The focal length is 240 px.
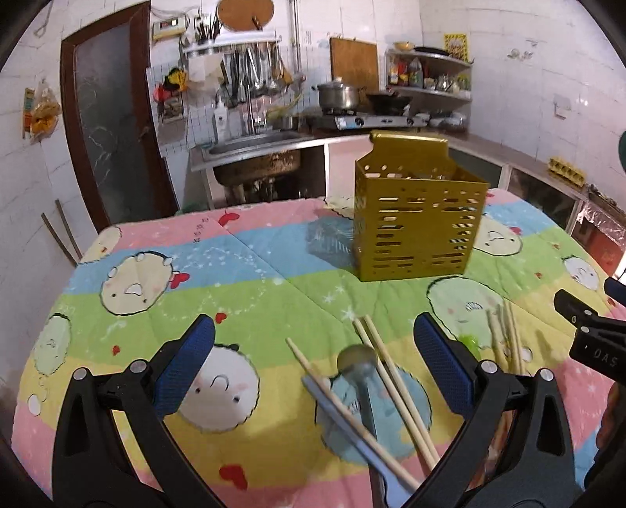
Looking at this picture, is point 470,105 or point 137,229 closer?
point 137,229

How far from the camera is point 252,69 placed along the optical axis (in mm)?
1100

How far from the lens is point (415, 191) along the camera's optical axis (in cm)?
22.3

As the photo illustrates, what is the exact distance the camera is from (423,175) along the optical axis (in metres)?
0.29

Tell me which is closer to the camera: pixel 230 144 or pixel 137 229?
pixel 137 229

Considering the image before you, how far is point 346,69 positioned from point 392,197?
1715mm

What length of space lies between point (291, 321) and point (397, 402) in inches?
5.29

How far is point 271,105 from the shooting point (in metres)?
1.31

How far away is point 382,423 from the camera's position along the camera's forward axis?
0.491 feet

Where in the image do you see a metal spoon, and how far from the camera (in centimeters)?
(362, 375), 18.8 centimeters

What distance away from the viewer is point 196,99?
3.669 ft

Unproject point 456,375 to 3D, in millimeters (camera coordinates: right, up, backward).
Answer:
(49, -43, -64)

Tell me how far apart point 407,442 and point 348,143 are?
4.040 feet

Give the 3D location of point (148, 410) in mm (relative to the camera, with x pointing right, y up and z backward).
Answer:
(-44, -43, -42)

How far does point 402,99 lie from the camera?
126.7cm

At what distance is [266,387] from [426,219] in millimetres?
231

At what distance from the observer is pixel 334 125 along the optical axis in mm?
1128

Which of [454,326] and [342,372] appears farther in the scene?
[454,326]
